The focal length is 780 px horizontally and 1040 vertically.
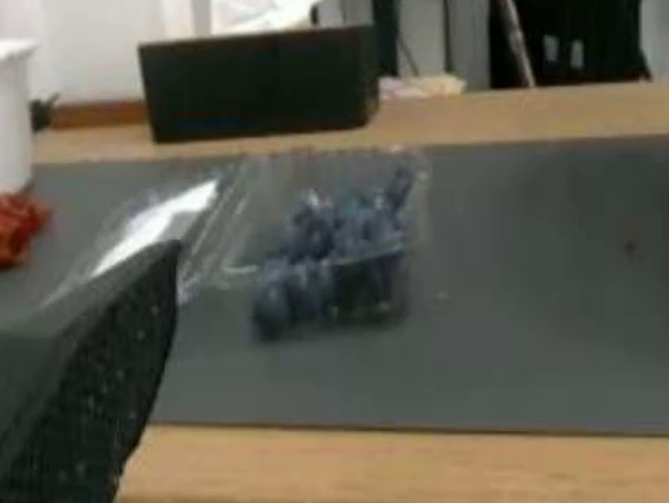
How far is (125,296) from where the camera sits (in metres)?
0.11

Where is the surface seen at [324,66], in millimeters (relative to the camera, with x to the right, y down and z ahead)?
(-7, -137, 772)

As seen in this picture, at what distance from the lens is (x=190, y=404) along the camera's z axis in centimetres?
33.6

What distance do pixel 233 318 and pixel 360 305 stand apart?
0.07 m

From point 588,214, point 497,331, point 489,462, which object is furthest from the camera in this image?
point 588,214

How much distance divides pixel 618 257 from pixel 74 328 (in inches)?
14.31

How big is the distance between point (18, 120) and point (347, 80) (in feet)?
0.96

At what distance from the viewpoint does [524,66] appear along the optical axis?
268.6 cm

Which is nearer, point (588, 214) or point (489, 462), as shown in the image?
point (489, 462)

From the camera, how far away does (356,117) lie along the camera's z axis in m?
0.78

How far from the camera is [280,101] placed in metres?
0.79

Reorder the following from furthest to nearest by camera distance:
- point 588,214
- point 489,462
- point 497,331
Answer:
point 588,214, point 497,331, point 489,462

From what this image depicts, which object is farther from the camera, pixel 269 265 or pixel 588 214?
pixel 588 214

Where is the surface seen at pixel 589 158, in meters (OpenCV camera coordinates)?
(0.198, -0.053, 0.579)

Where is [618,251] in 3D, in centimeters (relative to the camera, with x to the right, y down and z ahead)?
(15.8, 0.0, 41.3)

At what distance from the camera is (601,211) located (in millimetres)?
475

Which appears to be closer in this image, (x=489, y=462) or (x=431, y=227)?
(x=489, y=462)

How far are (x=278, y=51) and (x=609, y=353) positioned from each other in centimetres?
52.0

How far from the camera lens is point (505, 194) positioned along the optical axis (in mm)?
533

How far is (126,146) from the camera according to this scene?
0.84m

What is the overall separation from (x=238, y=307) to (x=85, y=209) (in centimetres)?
26.6

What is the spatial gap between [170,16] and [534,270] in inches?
25.80

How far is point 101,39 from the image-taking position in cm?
96.1
